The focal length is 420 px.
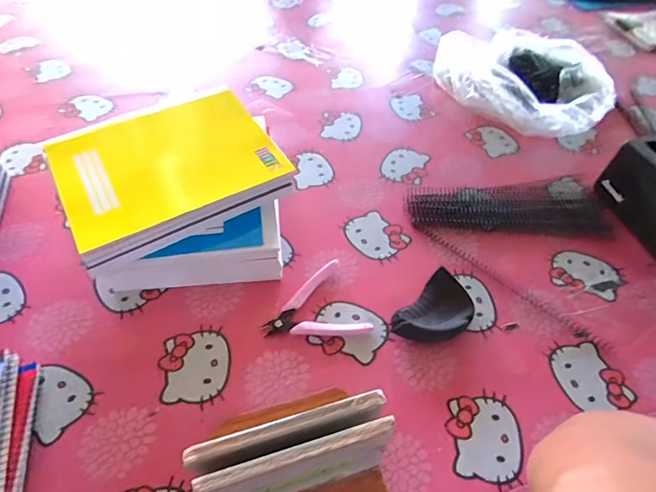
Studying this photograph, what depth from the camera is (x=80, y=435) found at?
40.2cm

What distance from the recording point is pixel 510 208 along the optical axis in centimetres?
59.8

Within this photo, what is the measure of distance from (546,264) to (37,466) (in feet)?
1.989

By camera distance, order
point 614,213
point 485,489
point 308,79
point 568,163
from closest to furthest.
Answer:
point 485,489 < point 614,213 < point 568,163 < point 308,79

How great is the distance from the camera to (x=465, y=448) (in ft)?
1.341

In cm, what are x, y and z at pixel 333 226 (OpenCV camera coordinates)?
(0.8, -2.7, 56.8)

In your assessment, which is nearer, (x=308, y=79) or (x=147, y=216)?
(x=147, y=216)

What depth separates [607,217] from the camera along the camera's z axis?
1.921ft

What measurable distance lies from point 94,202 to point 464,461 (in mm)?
472

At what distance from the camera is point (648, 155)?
0.548m

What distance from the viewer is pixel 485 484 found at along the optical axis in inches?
15.29

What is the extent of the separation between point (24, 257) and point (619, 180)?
0.798m

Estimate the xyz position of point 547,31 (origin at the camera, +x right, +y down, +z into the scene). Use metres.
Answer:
(0.528, -0.518, 1.002)

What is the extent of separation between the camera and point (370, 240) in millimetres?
561

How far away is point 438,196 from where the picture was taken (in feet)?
1.975

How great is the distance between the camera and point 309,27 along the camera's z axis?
0.935 metres

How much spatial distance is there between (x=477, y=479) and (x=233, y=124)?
49.0 centimetres

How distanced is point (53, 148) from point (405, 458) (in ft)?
1.755

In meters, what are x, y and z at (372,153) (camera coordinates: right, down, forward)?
(0.072, -0.150, 0.672)

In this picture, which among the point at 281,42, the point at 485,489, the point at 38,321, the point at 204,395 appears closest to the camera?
the point at 485,489

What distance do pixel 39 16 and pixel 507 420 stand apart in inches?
47.39

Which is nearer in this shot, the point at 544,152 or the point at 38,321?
the point at 38,321

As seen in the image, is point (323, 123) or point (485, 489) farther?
point (323, 123)
